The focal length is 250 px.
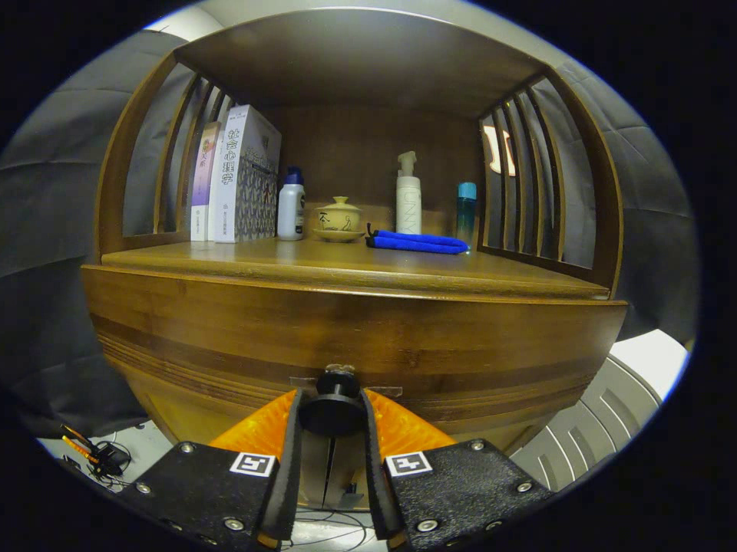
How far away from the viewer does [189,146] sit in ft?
0.880

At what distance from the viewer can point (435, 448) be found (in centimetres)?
6.7

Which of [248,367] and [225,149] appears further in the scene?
[225,149]

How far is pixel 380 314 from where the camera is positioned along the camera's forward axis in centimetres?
13.6

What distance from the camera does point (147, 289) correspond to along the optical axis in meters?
0.132

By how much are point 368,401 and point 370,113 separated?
63.2 centimetres

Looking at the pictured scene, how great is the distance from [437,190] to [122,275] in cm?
56.8

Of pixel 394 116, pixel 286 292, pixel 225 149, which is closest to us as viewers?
pixel 286 292

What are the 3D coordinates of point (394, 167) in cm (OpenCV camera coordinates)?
(6.6, -27.2, 50.4)

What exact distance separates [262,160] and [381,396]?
42.8 cm

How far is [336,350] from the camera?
0.139 metres

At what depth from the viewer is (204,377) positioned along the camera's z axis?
14.5cm

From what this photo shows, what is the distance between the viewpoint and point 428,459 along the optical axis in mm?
60

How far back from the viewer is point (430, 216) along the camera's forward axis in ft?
1.729

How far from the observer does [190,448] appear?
0.050 meters

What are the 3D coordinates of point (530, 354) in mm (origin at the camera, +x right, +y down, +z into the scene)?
(118, 61, 143)

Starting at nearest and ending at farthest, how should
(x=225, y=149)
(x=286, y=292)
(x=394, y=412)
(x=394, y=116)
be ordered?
(x=394, y=412) → (x=286, y=292) → (x=225, y=149) → (x=394, y=116)

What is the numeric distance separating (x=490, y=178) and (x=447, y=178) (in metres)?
0.100

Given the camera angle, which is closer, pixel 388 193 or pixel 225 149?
pixel 225 149

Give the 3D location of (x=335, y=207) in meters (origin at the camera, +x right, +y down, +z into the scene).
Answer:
(-0.047, -0.117, 0.357)

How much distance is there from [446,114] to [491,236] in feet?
1.146

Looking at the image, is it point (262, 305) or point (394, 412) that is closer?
point (394, 412)

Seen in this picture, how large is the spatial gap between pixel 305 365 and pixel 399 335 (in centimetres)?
6.0
